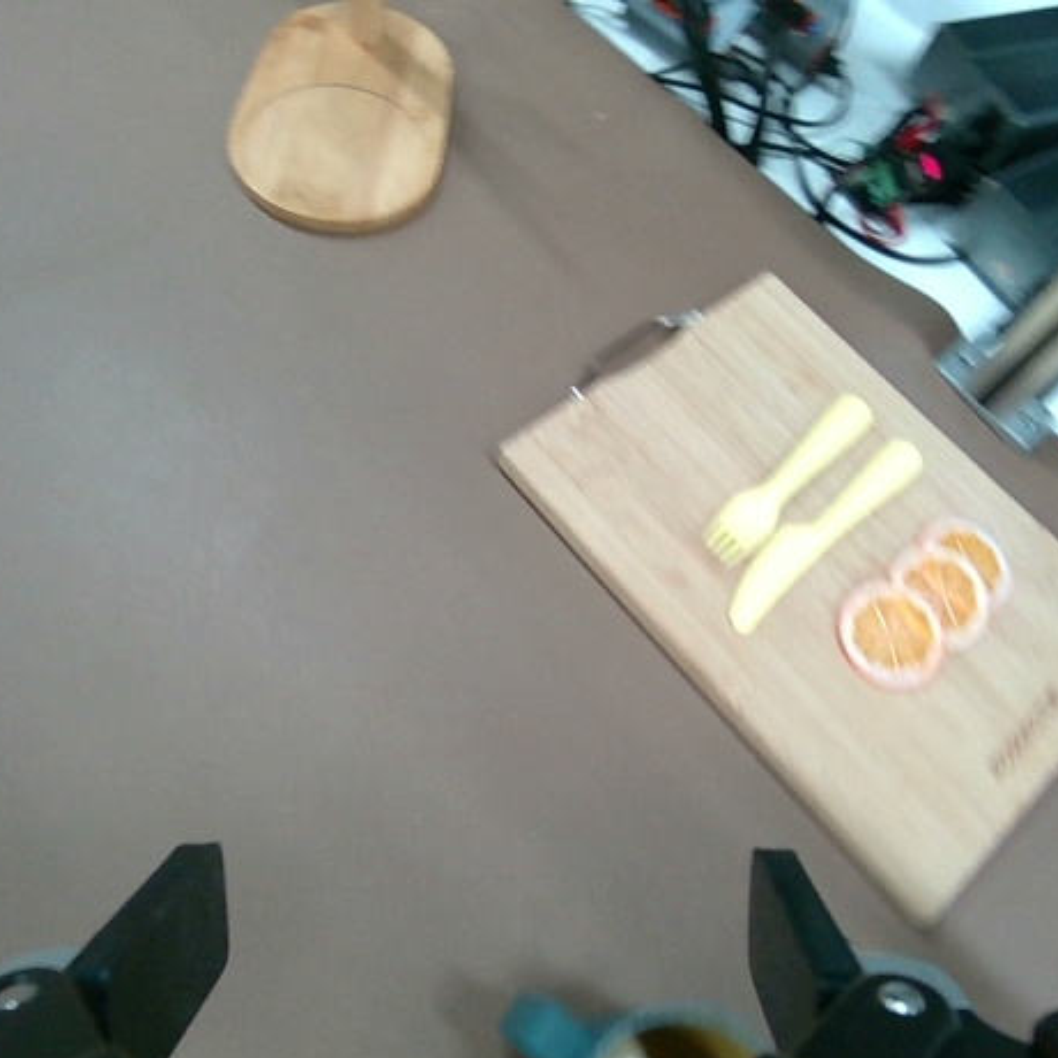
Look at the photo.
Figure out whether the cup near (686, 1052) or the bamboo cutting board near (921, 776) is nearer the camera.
cup
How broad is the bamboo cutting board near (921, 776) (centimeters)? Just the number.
32.6
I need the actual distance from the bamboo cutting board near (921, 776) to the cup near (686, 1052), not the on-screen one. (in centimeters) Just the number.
20.4
